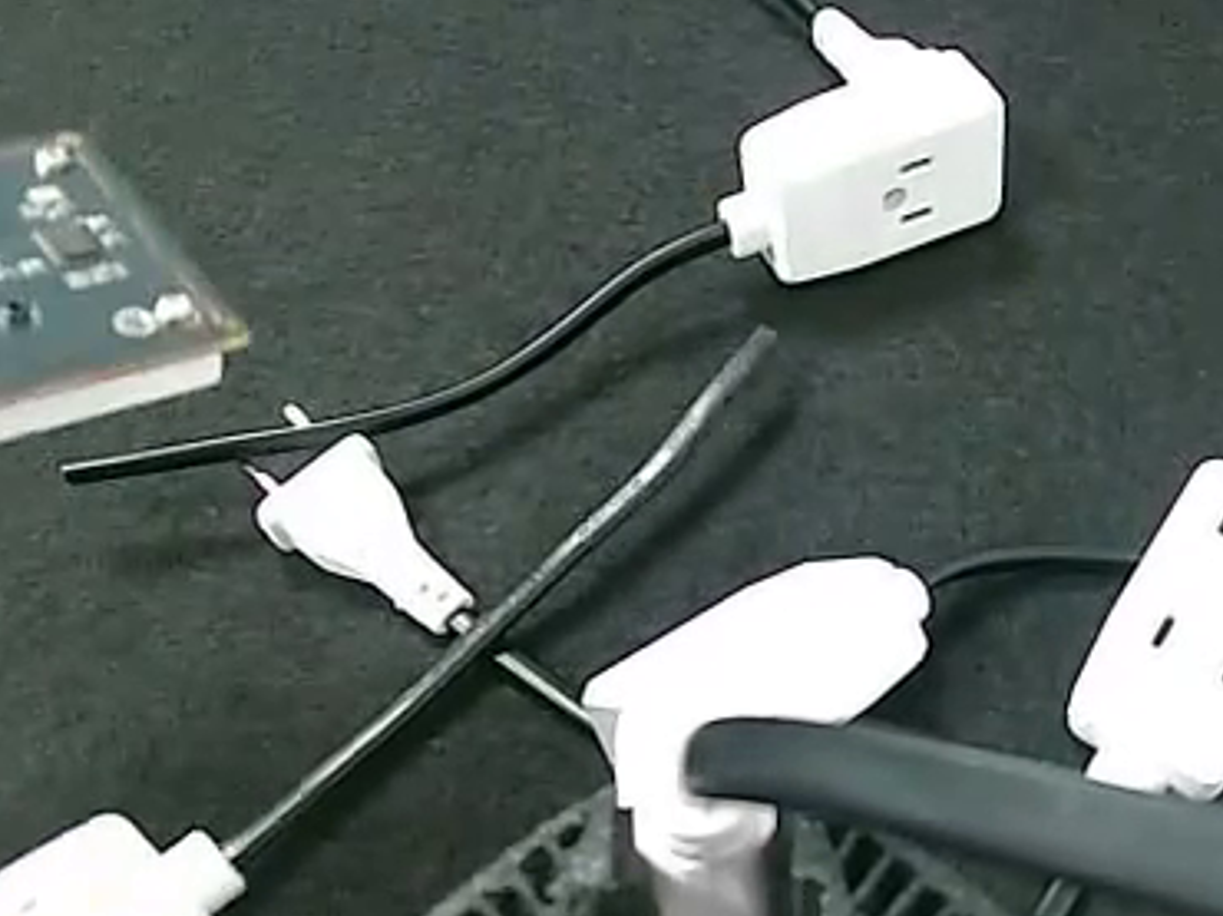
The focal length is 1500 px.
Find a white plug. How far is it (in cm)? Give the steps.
Position in the image: (877, 166)
Edges: (752, 126), (1000, 209)
Apparent size = sqrt((1000 - 752)**2 + (209 - 126)**2) = 262 px
True size ~ 5.2 cm
Depth = focal length * true size / apparent size = 1500 * 5.2 / 262 = 29.8 cm
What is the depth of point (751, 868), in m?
0.13
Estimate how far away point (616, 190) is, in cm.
31.3
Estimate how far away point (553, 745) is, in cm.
25.2
